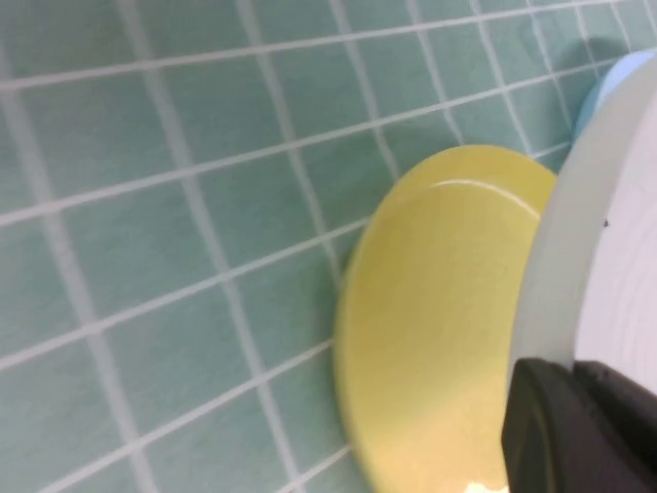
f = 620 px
Less than 0.5 m from the camera: is that where the yellow plate at (432, 330) is?
[A] Yes
[B] No
A
0.3 m: is the point at (32, 167) farther than that from the camera?
[A] No
[B] Yes
A
Say whether the point at (345, 126) is located less than 0.65 m from the camera that shot this.
[A] No
[B] Yes
B
Need to know if the point at (639, 459) is further from the camera than the point at (115, 171).
[A] Yes
[B] No
B
what is distance of the point at (253, 214) to the camera
[A] 0.247 m
[B] 0.507 m
A
Quick check: how far is the yellow plate at (432, 330) from the point at (557, 399)?
[A] 0.197 m
[B] 0.742 m
[C] 0.102 m
[D] 0.382 m
A
How far from the camera would you say the point at (557, 399) is?
[A] 0.095 m
[B] 0.152 m
[C] 0.060 m
A
